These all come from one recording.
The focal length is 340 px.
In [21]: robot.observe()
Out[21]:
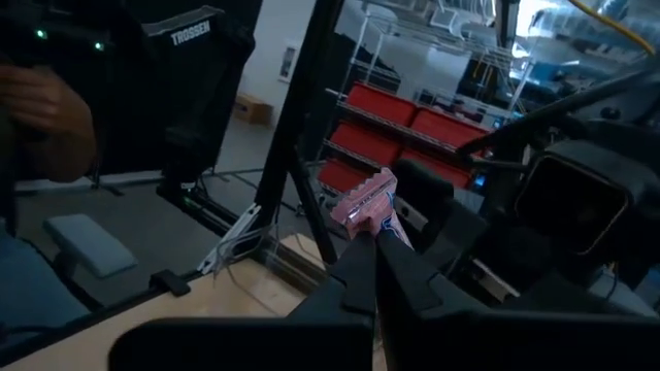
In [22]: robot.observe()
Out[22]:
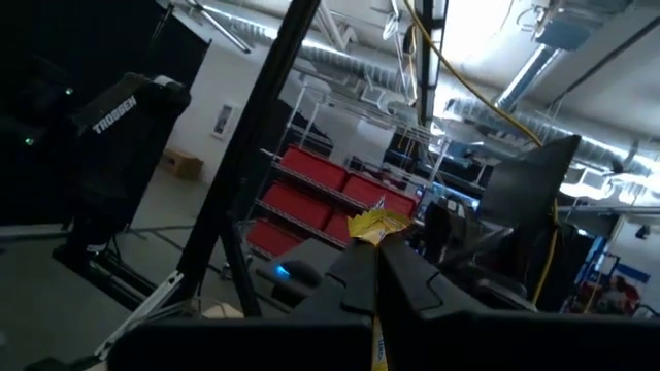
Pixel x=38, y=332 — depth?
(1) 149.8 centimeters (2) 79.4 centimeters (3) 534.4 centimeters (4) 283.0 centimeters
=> 1
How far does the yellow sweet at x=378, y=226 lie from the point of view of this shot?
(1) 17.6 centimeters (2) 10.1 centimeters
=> 2
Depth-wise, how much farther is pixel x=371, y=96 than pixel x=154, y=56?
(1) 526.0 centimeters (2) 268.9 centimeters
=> 2
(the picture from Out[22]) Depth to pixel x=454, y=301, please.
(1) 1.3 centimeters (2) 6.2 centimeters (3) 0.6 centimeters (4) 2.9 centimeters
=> 2
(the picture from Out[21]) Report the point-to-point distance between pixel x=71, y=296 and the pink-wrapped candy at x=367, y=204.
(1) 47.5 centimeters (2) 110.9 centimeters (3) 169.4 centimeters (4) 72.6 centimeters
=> 4
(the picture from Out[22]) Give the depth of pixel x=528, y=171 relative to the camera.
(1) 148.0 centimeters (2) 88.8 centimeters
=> 2
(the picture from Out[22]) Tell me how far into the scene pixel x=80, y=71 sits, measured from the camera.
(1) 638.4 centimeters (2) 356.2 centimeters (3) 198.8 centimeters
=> 3
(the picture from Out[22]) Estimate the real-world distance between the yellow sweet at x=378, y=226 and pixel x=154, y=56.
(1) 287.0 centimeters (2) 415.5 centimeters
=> 1
